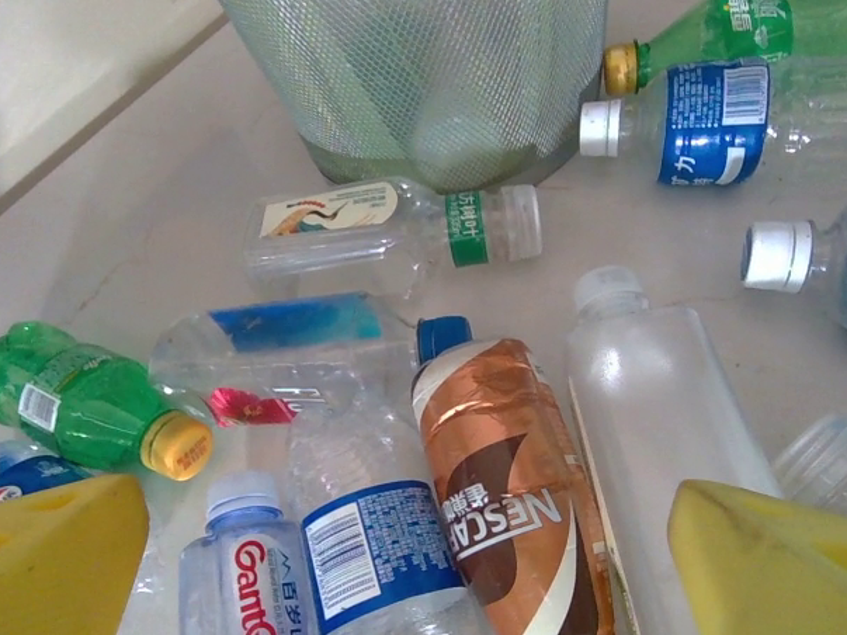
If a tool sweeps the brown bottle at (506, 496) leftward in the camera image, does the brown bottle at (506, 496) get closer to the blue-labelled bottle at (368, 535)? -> yes
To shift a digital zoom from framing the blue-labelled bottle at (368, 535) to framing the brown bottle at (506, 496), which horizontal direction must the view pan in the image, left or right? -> right
